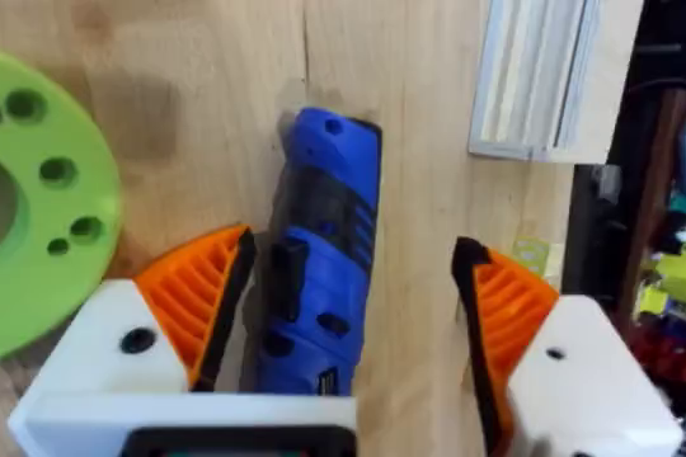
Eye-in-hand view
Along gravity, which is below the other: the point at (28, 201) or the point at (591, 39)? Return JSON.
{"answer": "point at (28, 201)"}
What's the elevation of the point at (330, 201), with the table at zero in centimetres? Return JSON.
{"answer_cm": 3}
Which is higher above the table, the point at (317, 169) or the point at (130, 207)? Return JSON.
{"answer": "point at (317, 169)"}
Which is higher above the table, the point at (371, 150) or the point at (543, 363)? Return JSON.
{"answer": "point at (543, 363)"}
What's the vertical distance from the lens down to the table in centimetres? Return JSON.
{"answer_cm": 17}
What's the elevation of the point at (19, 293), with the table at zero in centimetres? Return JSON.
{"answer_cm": 2}
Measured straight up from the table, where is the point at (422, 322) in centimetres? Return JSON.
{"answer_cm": 0}
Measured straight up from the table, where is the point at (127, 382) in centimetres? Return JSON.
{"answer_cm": 7}
